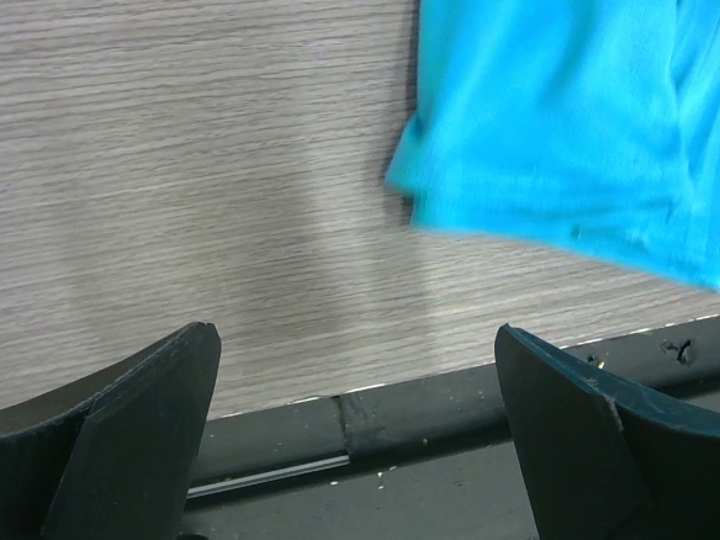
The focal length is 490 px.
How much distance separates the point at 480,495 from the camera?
241 mm

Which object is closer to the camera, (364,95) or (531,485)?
(531,485)

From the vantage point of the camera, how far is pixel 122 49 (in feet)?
0.636

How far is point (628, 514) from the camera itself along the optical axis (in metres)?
0.076

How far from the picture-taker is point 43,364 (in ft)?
0.662

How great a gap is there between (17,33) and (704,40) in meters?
0.294

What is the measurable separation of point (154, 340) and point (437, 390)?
0.138m

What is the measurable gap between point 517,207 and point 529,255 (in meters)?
0.025

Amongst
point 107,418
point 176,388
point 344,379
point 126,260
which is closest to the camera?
point 107,418

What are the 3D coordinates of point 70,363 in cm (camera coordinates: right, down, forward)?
(-12.2, 3.9, 20.3)

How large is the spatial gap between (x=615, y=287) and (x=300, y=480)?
0.602 feet

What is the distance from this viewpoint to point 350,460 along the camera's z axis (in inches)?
9.56

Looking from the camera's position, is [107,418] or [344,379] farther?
[344,379]

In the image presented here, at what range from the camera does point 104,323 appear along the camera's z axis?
20.4 centimetres

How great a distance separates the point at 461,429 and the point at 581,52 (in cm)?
19.1

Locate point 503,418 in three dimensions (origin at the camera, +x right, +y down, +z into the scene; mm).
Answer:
(77, 79, 255)

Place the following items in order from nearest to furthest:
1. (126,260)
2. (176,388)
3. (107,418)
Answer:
(107,418), (176,388), (126,260)

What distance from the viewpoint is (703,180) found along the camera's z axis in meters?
0.232

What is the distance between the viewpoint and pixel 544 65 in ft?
0.708

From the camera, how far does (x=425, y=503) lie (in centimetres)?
23.7

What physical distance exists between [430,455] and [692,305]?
158mm

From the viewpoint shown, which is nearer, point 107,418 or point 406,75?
point 107,418

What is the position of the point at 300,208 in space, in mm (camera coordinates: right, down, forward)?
(-26, -26, 212)
